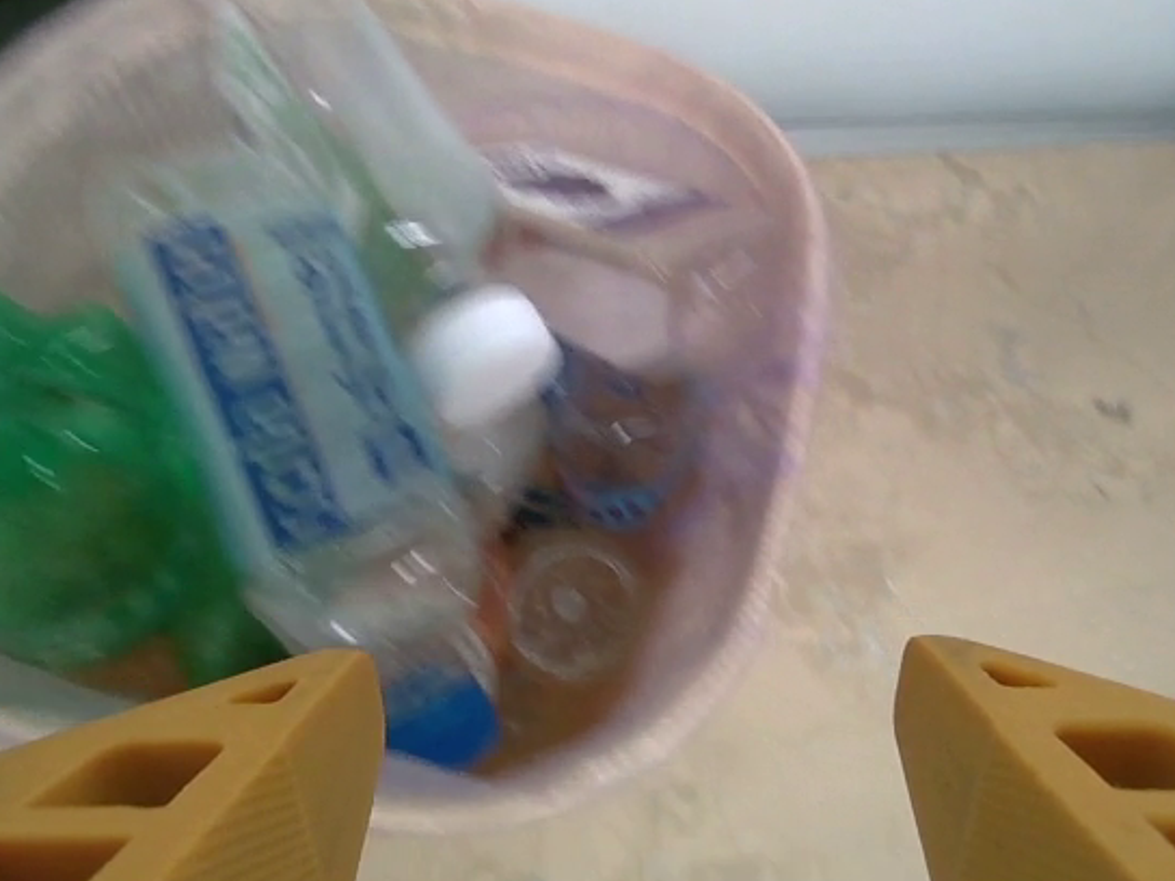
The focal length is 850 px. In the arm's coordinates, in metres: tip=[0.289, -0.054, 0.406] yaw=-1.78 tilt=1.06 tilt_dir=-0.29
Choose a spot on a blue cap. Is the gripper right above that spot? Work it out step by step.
Blue cap: pixel (448, 733)
Where the gripper would land: (563, 795)
Error right in the image ≈ -0.027 m
Error up in the image ≈ 0.019 m
Image right, in the arm's axes = (cos(yaw), sin(yaw)) = (cos(-1.78), sin(-1.78)) = (-0.208, -0.978)
Image up, in the arm's axes = (-sin(yaw), cos(yaw)) = (0.978, -0.208)
Move = error right · image right + error up · image up = -0.027 · (-0.208, -0.978) + 0.019 · (0.978, -0.208) = (0.024, 0.022) m
Target = tip + move = (0.289, -0.054) + (0.024, 0.022) = (0.313, -0.032) m
Length of the move = √(0.024² + 0.022²) = 0.033 m
Lined up (within 0.02 m)? 0.033 ≥ 0.02, so no
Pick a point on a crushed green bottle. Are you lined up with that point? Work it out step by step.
Crushed green bottle: pixel (83, 551)
Where the gripper would land: (563, 795)
Error right in the image ≈ -0.107 m
Error up in the image ≈ 0.045 m
Image right, in the arm's axes = (cos(yaw), sin(yaw)) = (cos(-1.78), sin(-1.78)) = (-0.208, -0.978)
Image up, in the arm's axes = (-sin(yaw), cos(yaw)) = (0.978, -0.208)
Move = error right · image right + error up · image up = -0.107 · (-0.208, -0.978) + 0.045 · (0.978, -0.208) = (0.066, 0.095) m
Target = tip + move = (0.289, -0.054) + (0.066, 0.095) = (0.355, 0.041) m
Length of the move = √(0.066² + 0.095²) = 0.116 m
Lined up (within 0.02 m)? 0.116 ≥ 0.02, so no
